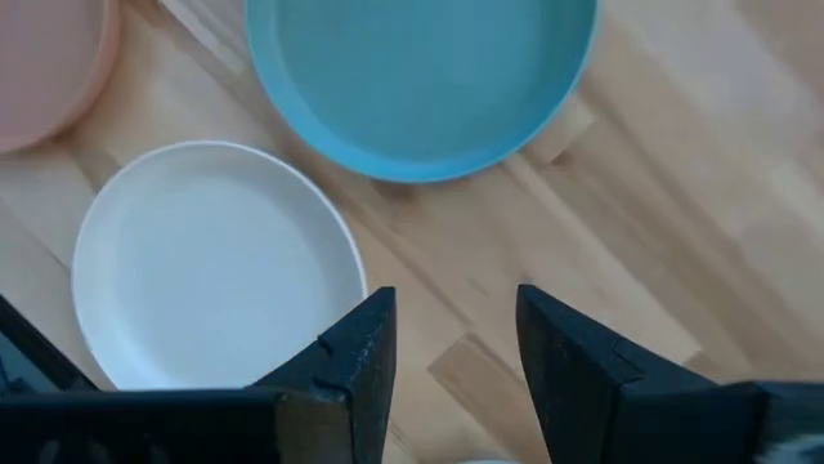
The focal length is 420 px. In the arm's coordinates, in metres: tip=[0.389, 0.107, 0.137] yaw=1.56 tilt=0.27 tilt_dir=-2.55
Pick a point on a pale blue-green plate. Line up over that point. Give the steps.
Pale blue-green plate: at (416, 85)
Where the gripper would land: (474, 230)
Gap right in the picture ≈ -0.035 m
Gap up in the picture ≈ 0.084 m
Picture right, in the arm's axes = (cos(yaw), sin(yaw)) = (cos(1.56), sin(1.56)) = (0.011, 1.000)
Picture up, in the arm's axes = (-sin(yaw), cos(yaw)) = (-1.000, 0.011)
Move = gap right * picture right + gap up * picture up = -0.035 * (0.011, 1.000) + 0.084 * (-1.000, 0.011) = (-0.084, -0.034) m
New position = tip + move = (0.389, 0.107) + (-0.084, -0.034) = (0.305, 0.073) m
Length of the move = sqrt((-0.084)^2 + (-0.034)^2) = 0.091 m
Already lined up (within 0.02 m)? 0.091 >= 0.02, so no
